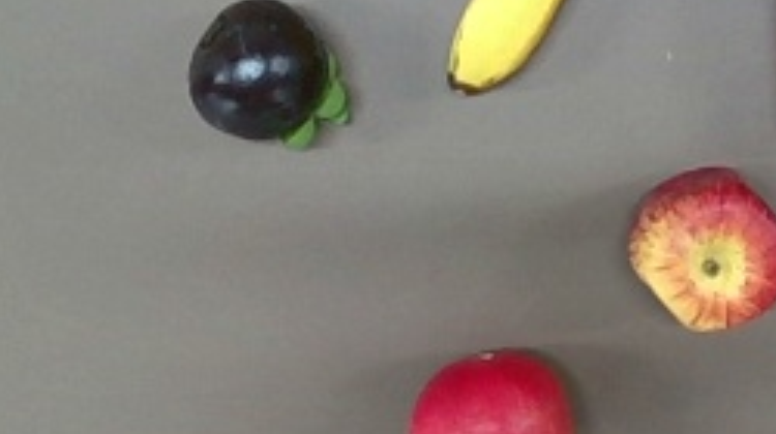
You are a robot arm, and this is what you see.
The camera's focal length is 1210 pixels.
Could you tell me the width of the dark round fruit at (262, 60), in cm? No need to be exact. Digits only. 6
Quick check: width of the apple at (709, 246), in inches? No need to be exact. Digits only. 3
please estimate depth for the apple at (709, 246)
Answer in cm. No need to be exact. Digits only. 51
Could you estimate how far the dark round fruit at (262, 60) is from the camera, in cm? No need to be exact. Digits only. 51
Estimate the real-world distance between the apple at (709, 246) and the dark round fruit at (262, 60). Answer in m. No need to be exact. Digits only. 0.20
